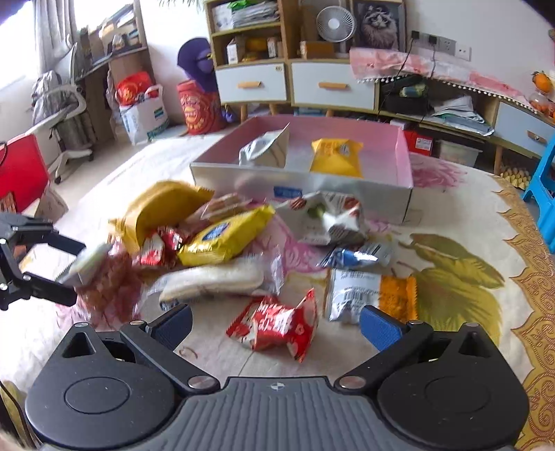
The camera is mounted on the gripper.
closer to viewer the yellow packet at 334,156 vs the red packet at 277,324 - The red packet
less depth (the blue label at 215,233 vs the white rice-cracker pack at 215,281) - The white rice-cracker pack
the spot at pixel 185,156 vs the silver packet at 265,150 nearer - The silver packet at 265,150
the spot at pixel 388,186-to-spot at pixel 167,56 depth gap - 109 centimeters
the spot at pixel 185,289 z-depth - 19 centimeters
